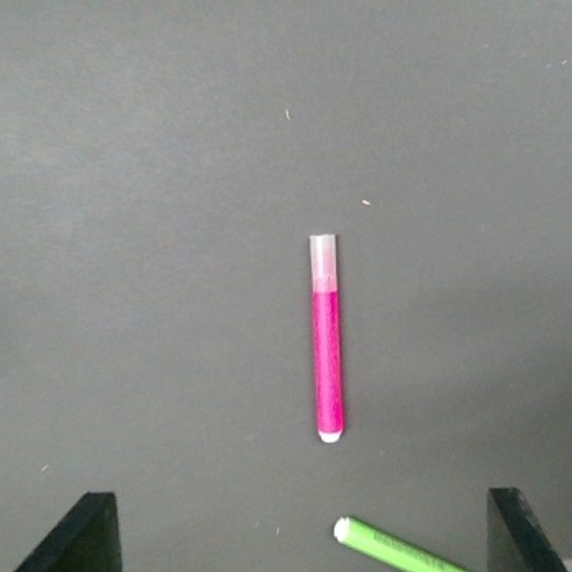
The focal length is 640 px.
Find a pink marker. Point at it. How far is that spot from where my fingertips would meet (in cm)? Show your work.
Where the fingertips would meet: pixel (306, 532), depth ~ 16.4 cm
Pink marker: pixel (325, 245), depth ~ 39.9 cm
Ahead = object depth - fingertip depth = 39.9 - 16.4 = 23.5 cm
Right of the fingertips ~ -0.3 cm
Down from the fingertips ~ -9.2 cm
Distance = sqrt(ahead**2 + right**2 + down**2) = sqrt(23.5**2 + (-0.3)**2 + (-9.2)**2) = 25.2 cm
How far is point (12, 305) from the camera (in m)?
0.403
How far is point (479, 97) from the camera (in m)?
0.394
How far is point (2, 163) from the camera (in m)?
0.391
